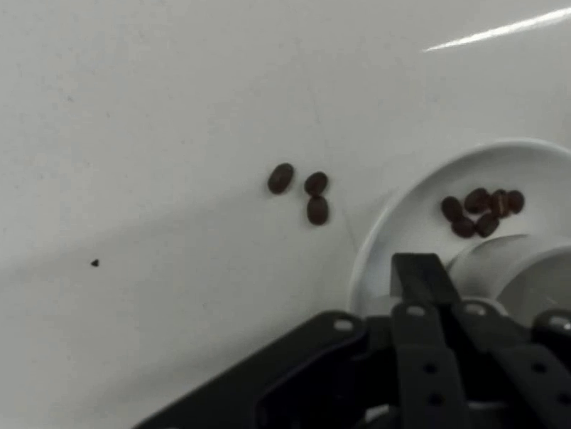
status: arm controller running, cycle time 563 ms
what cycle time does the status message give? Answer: the cycle time is given as 563 ms.
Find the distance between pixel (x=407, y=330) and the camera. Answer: Roughly 4.6 inches from the viewpoint.
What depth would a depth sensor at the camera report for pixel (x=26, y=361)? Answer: Its depth is about 7.4 inches.
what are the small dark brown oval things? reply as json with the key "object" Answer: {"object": "coffee beans, by the look of them"}
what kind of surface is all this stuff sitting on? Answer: a smooth, pale, shiny surface
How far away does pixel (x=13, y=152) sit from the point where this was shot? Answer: Pixel (x=13, y=152) sits about 6.8 inches away.
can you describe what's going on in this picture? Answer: a black robot gripper reaches in from the bottom over a pale, smooth surface. there are some dark brown beans lying loose on it, and more of them on a round white dish at the right, next to a white cup-like thing. a tiny dark speck sits off to the left.
